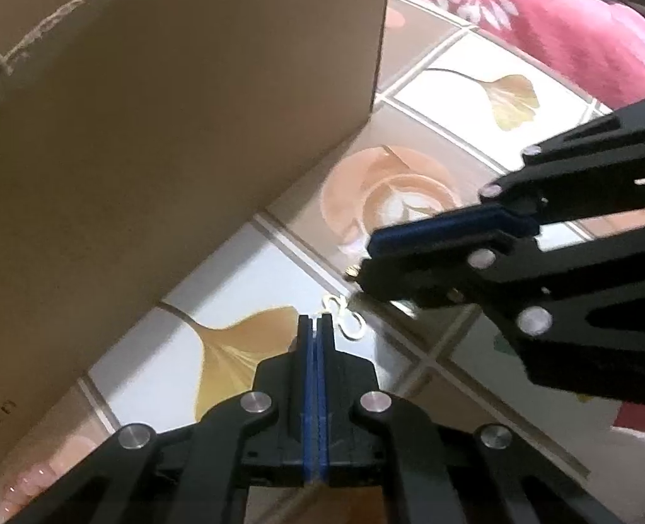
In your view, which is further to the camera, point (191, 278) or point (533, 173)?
point (191, 278)

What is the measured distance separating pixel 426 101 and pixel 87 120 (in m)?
0.171

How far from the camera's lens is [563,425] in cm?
11.2

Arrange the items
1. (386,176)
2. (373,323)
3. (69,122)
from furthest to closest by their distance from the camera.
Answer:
1. (386,176)
2. (373,323)
3. (69,122)

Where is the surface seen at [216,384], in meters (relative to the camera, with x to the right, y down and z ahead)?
(-0.035, 0.042, 0.122)

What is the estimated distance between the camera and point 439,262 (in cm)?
11.1

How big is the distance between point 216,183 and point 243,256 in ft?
0.114

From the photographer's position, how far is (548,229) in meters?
0.153

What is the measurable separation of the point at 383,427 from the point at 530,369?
0.035 metres

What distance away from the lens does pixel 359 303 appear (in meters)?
0.138

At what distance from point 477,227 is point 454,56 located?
15.1cm

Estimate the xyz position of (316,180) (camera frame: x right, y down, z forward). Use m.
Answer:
(-0.003, -0.035, 0.165)

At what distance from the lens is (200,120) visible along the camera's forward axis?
9.7cm

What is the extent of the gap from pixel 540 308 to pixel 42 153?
0.109m

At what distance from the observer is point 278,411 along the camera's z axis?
8.2cm

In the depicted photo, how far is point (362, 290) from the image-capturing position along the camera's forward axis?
0.140 m

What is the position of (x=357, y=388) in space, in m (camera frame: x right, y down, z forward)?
(0.009, 0.031, 0.092)

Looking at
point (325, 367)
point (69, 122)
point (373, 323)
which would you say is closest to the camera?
point (69, 122)

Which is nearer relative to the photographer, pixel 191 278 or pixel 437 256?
pixel 437 256

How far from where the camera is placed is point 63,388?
11.4cm

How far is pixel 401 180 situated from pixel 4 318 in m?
0.158

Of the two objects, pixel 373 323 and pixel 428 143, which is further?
pixel 428 143

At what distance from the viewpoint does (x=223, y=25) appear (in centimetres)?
8.0
